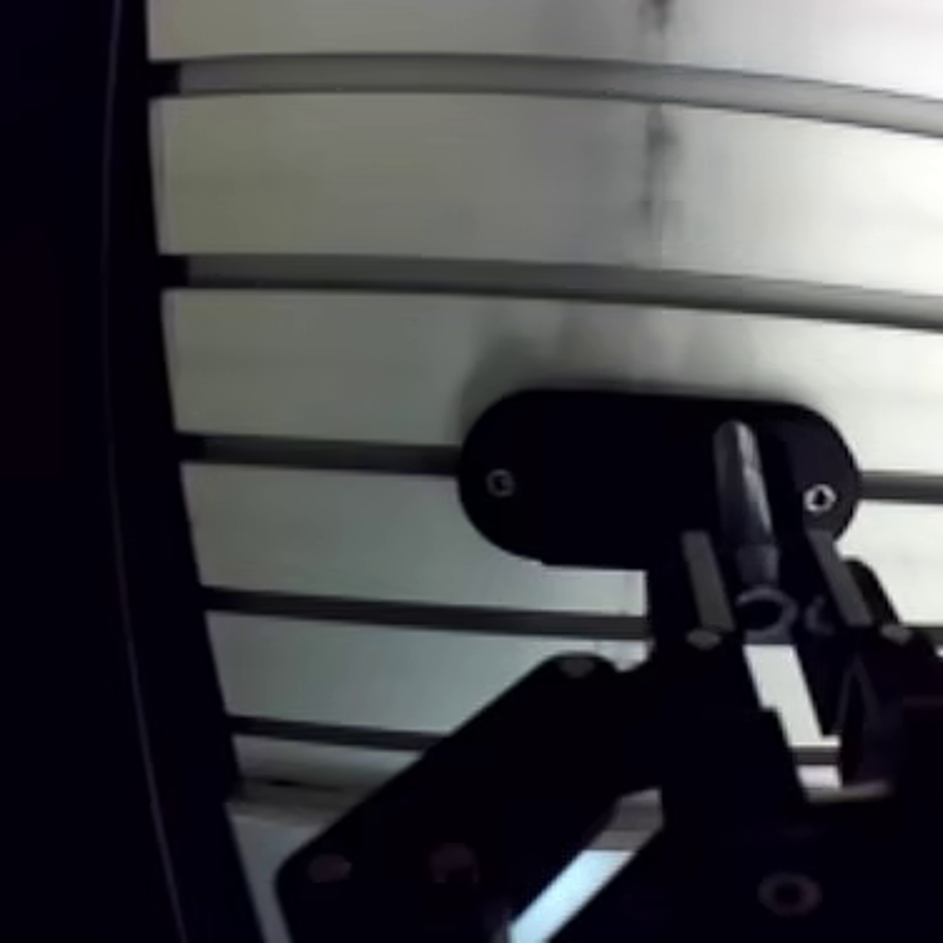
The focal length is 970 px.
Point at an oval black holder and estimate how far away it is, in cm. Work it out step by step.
Pixel: (583, 462)
Endpoints: (459, 474), (858, 490)
Span in pixels = √((858 - 459)² + (490 - 474)²) = 399 px
True span ≈ 10.3 cm
Distance = focal length × true span / span in pixels = 970 × 10.3 / 399 = 25.0 cm
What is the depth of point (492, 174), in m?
0.218
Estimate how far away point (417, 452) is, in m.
0.256
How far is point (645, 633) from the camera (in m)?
0.280
